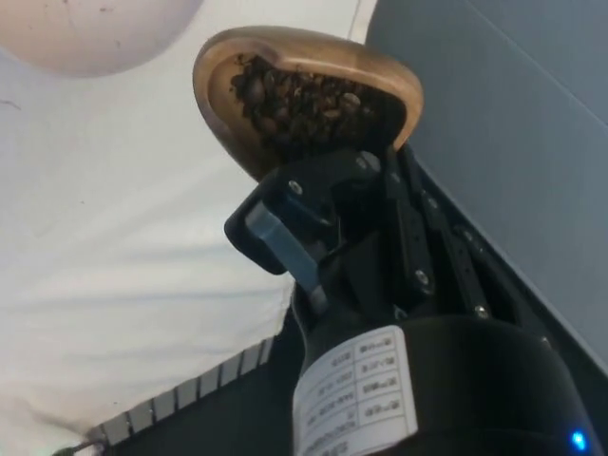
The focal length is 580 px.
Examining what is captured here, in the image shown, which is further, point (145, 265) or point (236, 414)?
point (236, 414)

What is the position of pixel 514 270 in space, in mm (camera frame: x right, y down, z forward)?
(474, 73, 1320)

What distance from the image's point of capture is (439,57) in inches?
48.75

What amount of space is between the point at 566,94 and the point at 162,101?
2.776 feet

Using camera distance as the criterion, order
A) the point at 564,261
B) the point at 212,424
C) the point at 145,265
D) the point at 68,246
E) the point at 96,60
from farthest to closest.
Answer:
1. the point at 564,261
2. the point at 212,424
3. the point at 145,265
4. the point at 68,246
5. the point at 96,60

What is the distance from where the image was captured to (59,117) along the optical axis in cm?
38.6

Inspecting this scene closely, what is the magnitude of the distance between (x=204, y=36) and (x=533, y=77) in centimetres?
84.9

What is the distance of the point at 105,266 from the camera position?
547 millimetres

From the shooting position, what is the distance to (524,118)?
3.689 ft

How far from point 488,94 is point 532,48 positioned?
135 mm

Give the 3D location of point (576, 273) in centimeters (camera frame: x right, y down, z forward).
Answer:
(54.2, 7.0, 116.9)

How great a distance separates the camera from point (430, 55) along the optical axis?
1.255m

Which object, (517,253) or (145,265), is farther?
(517,253)

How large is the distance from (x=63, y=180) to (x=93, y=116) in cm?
6.2

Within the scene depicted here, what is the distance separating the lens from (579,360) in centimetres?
121.7

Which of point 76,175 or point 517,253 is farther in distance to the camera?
point 517,253

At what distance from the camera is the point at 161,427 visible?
0.986 metres

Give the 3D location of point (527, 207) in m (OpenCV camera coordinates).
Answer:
(0.459, -0.064, 1.203)

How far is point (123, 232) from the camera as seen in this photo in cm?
52.2

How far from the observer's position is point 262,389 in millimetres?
1047

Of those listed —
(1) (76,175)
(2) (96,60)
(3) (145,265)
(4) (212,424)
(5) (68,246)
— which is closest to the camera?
(2) (96,60)

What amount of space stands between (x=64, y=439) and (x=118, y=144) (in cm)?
44.1

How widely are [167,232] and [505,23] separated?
819 mm
